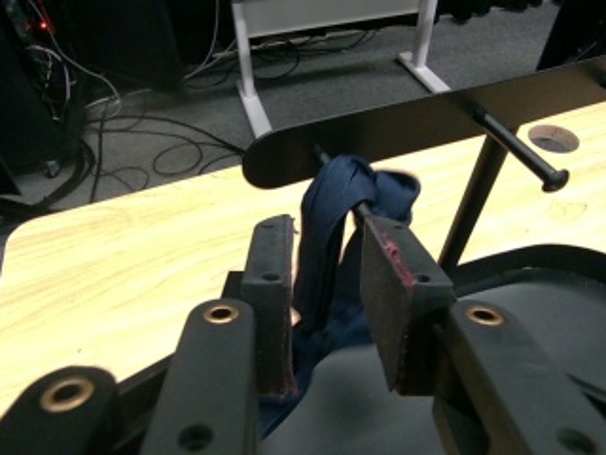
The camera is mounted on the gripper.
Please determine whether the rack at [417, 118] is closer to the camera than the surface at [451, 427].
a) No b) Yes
a
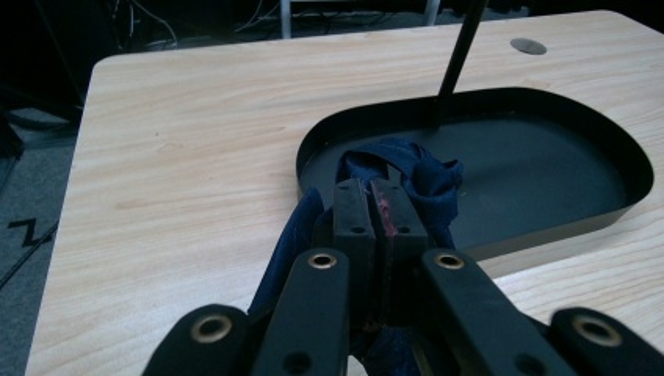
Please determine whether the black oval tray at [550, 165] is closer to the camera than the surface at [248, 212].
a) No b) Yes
a
